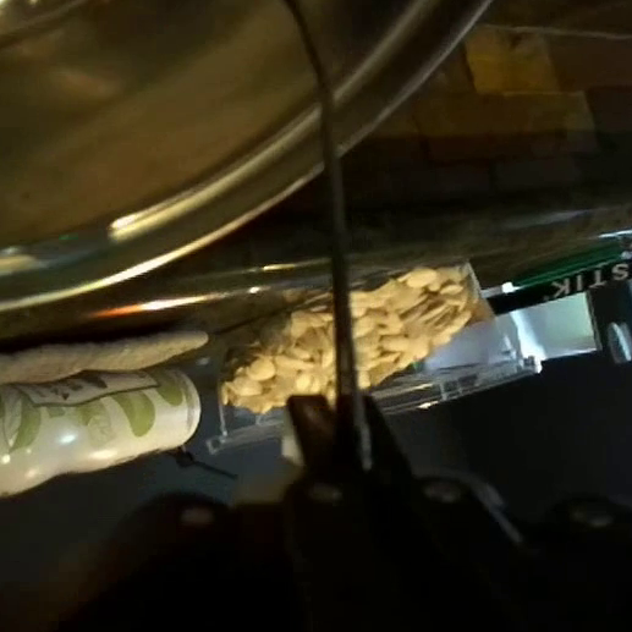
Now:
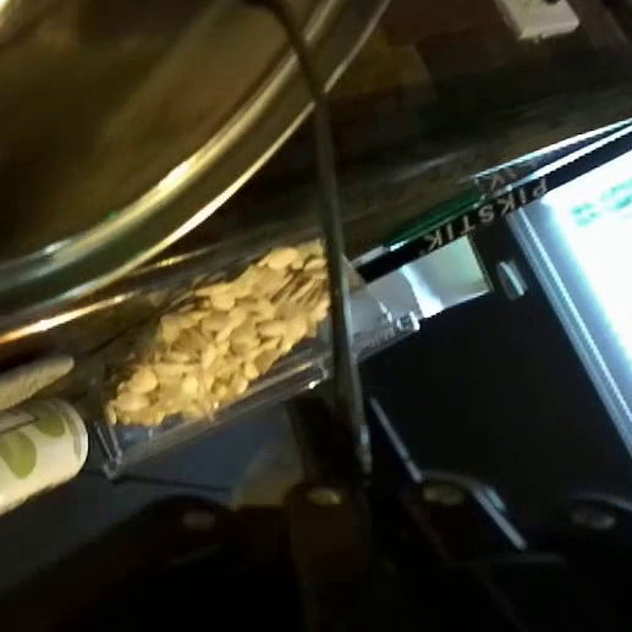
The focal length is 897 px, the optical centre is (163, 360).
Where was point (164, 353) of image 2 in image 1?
[287, 347]
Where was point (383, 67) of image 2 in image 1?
[548, 109]
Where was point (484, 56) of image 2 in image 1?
out of view
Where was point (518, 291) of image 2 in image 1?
[626, 356]
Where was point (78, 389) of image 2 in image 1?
[200, 365]
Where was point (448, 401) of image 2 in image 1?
[528, 453]
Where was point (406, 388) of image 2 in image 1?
[488, 431]
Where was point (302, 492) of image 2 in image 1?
on the gripper
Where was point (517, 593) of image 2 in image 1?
on the gripper
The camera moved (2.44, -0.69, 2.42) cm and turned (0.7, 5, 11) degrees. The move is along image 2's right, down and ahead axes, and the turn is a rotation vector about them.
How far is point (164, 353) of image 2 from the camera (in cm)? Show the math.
Match in image 1: (287, 347)
Lens distortion: small
With the camera's turn undone = (287, 347) rotated by (-0.7, -5, -11) degrees = (205, 342)
Disparity in x = 205 − 164 = 41 px
Pixels from centre = 205 − 163 = 42 px
Depth = (focal length × move right − pixels from centre × move ahead) / disparity = (897 × 2.44 − 42 × 2.42) / 41 = (2188.68 − 101.64) / 41 = 2087.04 / 41 = 50.9 cm
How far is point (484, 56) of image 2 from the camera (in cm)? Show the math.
Match in image 1: out of view, so can't triangulate
Depth by eye ≈ 74.0 cm
